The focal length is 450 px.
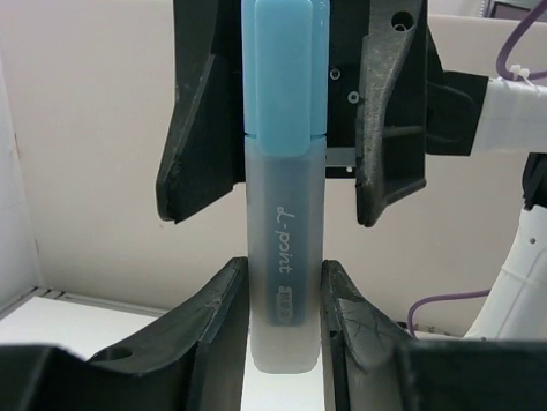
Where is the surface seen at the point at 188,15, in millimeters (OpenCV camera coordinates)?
(-33, -74, 180)

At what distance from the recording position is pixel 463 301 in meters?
0.82

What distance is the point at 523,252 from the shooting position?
45.0cm

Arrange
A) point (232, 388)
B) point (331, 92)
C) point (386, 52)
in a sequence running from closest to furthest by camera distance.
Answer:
point (232, 388), point (386, 52), point (331, 92)

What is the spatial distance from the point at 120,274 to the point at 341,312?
2.897ft

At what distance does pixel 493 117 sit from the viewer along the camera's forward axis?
0.32m

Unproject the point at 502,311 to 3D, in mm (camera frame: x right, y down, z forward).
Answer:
(243, 112, 460)

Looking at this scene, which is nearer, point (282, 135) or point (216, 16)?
point (282, 135)

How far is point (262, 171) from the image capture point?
0.13 m

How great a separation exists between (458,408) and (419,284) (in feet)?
2.72

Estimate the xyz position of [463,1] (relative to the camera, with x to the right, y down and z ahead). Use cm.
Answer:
(83.2, -89.3, 194.1)

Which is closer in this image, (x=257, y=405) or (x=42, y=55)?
(x=257, y=405)

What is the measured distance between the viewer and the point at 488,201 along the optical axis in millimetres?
734

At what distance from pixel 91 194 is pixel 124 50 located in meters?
0.28

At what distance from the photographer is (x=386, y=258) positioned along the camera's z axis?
2.641ft

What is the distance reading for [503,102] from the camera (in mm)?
326

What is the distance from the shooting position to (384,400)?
0.143ft

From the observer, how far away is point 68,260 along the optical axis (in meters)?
0.93

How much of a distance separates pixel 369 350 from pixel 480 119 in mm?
288

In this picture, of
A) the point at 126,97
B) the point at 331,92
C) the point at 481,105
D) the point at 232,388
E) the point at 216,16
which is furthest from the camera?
the point at 126,97

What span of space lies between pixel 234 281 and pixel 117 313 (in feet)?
2.57

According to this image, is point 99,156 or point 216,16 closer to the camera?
point 216,16

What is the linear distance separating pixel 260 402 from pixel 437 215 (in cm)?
42.0
